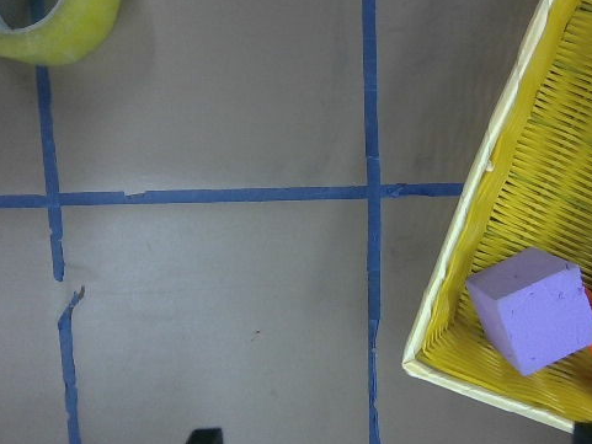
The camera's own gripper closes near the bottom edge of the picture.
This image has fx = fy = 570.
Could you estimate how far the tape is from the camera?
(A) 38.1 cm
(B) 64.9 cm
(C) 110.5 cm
(A) 38.1 cm
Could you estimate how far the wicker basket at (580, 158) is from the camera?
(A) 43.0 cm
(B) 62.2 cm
(A) 43.0 cm
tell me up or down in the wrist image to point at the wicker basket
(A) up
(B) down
(A) up
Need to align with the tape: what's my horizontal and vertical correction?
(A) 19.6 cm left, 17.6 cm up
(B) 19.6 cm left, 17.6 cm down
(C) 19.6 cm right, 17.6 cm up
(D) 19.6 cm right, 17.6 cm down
(A) 19.6 cm left, 17.6 cm up
